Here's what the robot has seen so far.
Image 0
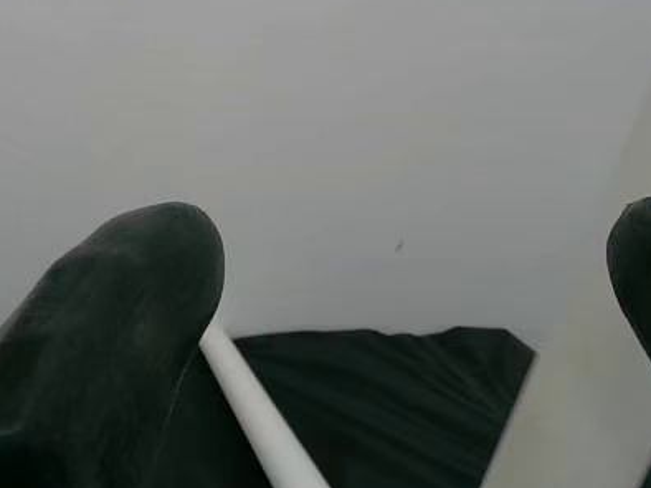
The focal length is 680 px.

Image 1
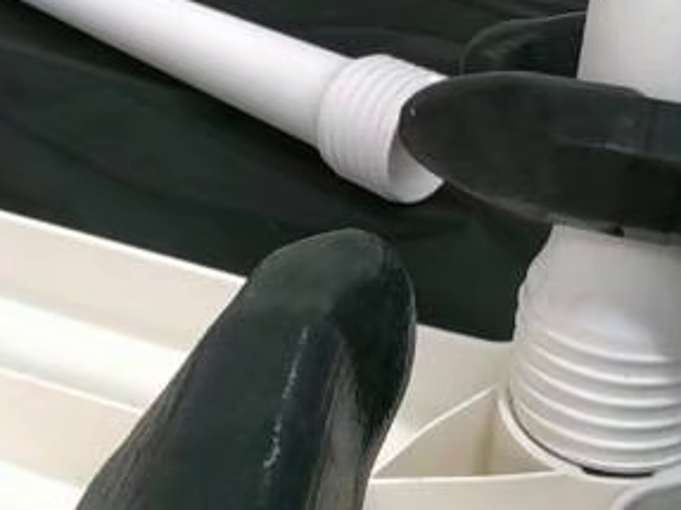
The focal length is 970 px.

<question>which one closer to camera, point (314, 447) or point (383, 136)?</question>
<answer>Point (314, 447).</answer>
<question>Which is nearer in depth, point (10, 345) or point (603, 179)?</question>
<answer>Point (603, 179).</answer>
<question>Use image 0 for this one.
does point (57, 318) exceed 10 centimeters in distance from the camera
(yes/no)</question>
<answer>No.</answer>
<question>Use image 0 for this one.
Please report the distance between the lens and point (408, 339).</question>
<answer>Around 74.3 centimeters.</answer>
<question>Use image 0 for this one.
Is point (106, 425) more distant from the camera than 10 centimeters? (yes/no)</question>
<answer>No.</answer>
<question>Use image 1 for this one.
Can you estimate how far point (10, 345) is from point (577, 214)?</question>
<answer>Around 19.2 centimeters.</answer>
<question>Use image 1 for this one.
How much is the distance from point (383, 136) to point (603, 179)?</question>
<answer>Around 18.4 centimeters.</answer>
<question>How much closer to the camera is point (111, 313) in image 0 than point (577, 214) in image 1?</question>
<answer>10.8 centimeters.</answer>
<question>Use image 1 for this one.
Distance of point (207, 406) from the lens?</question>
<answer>Around 6.8 centimeters.</answer>
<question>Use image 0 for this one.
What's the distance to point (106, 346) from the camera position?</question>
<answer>Around 6.8 centimeters.</answer>
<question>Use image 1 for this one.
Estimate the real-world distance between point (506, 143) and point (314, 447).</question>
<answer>Around 12.4 centimeters.</answer>
